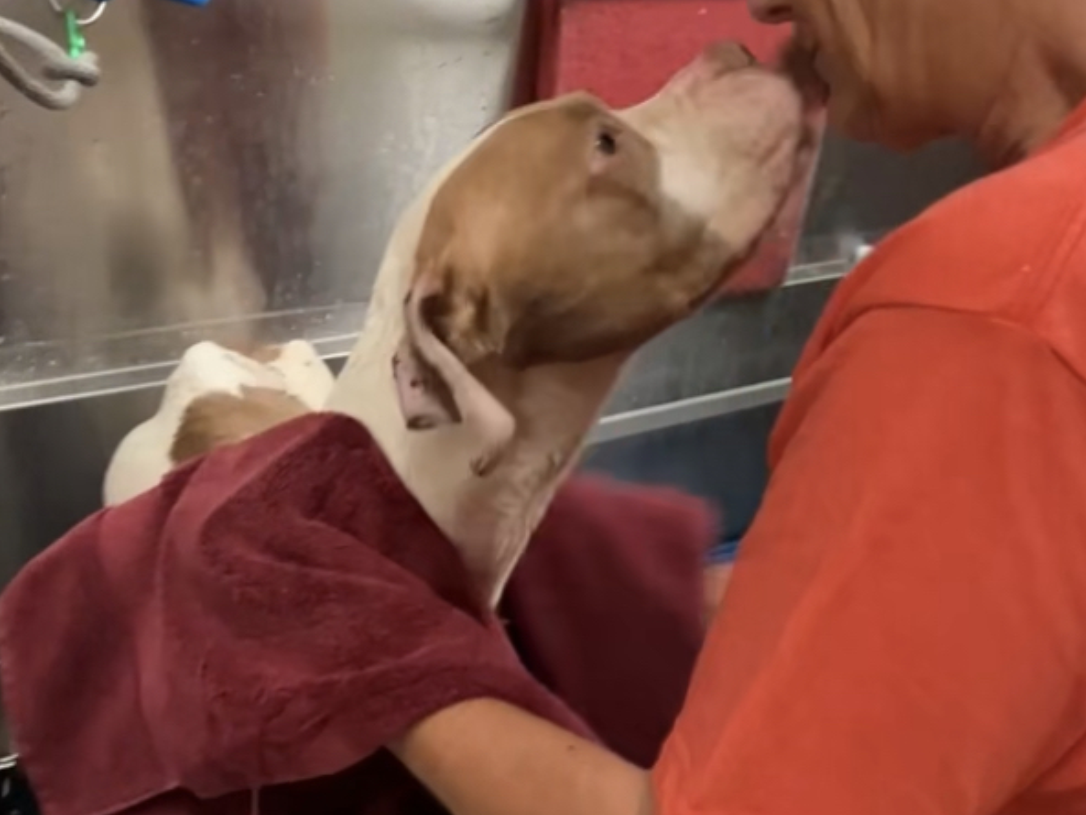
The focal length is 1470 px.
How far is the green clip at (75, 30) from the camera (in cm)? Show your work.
Endpoints: (70, 8), (75, 58)
Real span ≈ 3.7 cm
Span in the image = sqrt((75 - 70)^2 + (58 - 8)^2) = 50 px
Distance = focal length * real span / span in the image = 1470 * 3.7 / 50 = 108.8 cm
